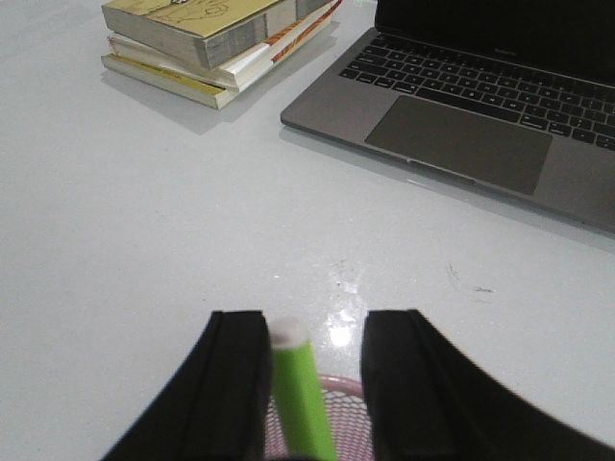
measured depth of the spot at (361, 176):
383 mm
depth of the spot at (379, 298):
302 mm
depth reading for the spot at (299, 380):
119 mm
